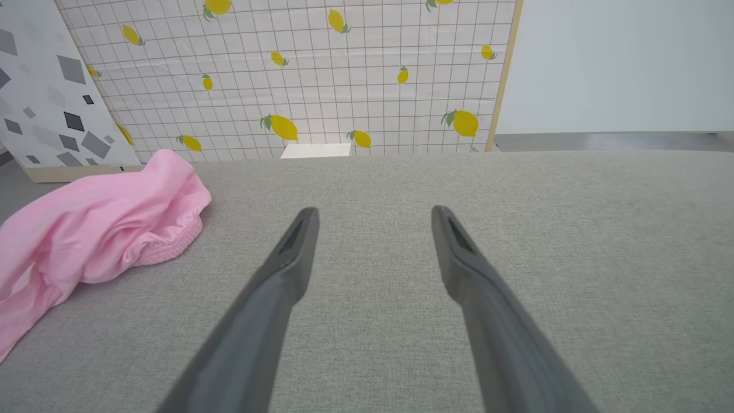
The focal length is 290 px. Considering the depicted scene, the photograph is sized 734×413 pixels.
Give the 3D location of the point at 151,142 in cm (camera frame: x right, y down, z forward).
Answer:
(-76.2, -22.7, 97.0)

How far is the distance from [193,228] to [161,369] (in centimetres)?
13.8

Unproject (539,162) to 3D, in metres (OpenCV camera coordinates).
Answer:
(0.249, -0.064, 0.405)

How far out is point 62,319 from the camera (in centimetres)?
23.7

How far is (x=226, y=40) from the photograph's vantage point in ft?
2.47

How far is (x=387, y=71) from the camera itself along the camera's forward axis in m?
0.80

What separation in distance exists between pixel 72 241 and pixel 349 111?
0.76 meters

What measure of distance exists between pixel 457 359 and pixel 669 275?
0.688 feet

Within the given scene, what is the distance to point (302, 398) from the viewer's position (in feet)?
0.61

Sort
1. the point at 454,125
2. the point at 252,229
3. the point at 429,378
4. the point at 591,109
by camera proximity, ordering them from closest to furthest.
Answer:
the point at 429,378 < the point at 252,229 < the point at 454,125 < the point at 591,109

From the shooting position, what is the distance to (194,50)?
771 millimetres

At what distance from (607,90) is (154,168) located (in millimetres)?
1292

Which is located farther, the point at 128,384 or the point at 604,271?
the point at 604,271

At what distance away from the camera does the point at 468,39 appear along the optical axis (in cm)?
73.9

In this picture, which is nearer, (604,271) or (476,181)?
(604,271)

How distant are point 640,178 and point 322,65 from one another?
2.447 feet

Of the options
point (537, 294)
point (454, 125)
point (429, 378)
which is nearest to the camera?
point (429, 378)

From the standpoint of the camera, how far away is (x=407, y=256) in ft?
0.88

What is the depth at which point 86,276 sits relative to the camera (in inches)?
9.38

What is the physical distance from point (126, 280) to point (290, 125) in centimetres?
73.0

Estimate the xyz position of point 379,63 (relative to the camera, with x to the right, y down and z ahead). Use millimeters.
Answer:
(36, -406, 785)

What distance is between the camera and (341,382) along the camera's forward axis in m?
0.19

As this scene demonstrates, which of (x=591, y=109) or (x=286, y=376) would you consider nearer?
(x=286, y=376)
